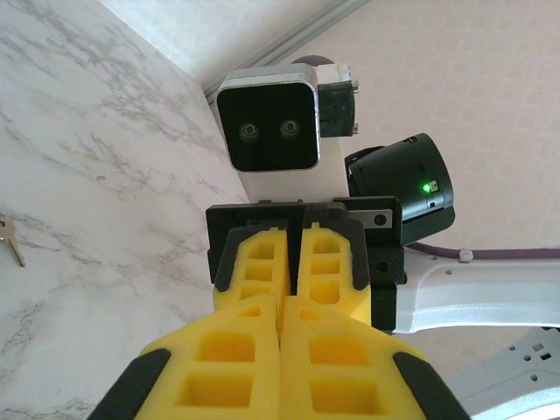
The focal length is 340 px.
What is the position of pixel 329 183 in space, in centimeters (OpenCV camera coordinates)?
(2.6, -1.3, 18.0)

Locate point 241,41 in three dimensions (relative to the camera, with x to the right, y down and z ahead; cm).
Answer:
(-8.9, -39.4, 80.5)

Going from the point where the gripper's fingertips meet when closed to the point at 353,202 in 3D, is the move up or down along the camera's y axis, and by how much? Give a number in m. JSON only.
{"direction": "up", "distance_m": 0.033}

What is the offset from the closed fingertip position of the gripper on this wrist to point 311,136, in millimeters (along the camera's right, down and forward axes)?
(13, -61, 53)

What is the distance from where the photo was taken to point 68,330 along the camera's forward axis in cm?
26.3

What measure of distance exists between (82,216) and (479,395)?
1.375 feet

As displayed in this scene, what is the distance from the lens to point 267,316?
79 mm

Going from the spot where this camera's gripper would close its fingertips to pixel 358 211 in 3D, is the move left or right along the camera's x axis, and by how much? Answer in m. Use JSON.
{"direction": "right", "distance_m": 0.039}

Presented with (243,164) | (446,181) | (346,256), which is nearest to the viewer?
(346,256)

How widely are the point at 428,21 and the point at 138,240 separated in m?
0.75

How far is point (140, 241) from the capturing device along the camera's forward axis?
0.39 metres

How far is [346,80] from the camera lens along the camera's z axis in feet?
0.49

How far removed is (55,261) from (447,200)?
30.6 centimetres

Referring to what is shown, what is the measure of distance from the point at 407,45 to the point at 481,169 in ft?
1.04

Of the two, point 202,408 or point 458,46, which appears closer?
point 202,408

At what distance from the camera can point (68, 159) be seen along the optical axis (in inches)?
13.78

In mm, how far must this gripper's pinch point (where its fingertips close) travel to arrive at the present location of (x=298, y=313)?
16

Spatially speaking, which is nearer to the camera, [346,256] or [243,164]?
[346,256]

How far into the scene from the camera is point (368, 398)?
61mm

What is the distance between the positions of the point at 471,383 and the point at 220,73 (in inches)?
32.23

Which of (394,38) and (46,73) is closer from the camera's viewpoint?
(46,73)

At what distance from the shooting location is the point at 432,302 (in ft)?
0.86

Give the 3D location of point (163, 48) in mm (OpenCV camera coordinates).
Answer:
(-250, -346, 736)

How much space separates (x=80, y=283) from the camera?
0.961 ft

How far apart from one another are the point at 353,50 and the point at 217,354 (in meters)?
0.85

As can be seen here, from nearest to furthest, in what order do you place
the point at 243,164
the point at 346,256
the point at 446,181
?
the point at 346,256 → the point at 243,164 → the point at 446,181

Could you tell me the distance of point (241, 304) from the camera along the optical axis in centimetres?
8.5
